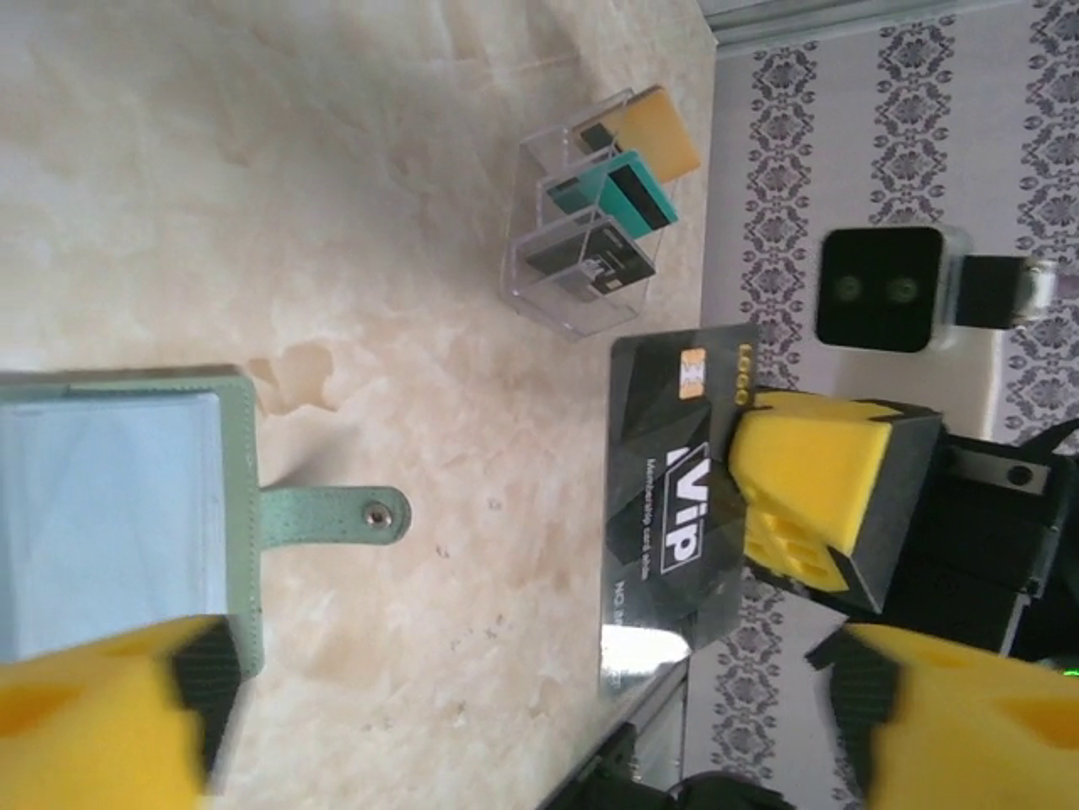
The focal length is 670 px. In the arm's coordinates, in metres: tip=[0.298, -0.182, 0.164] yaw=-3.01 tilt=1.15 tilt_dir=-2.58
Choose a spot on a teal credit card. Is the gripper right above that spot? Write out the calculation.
Teal credit card: pixel (619, 184)
Where the gripper would land: (3, 534)
Gap right in the picture ≈ 0.283 m
Gap up in the picture ≈ 0.144 m
Picture right, in the arm's axes = (cos(yaw), sin(yaw)) = (cos(-3.01), sin(-3.01)) = (-0.991, -0.131)
Picture up, in the arm's axes = (-sin(yaw), cos(yaw)) = (0.131, -0.991)
Move = gap right × picture right + gap up × picture up = 0.283 × (-0.991, -0.131) + 0.144 × (0.131, -0.991) = (-0.262, -0.180) m
New position = tip + move = (0.298, -0.182) + (-0.262, -0.180) = (0.036, -0.362) m
Distance to move = √((-0.262)² + (-0.180)²) = 0.318 m
Lined up (within 0.02 m)? 0.318 ≥ 0.02, so no
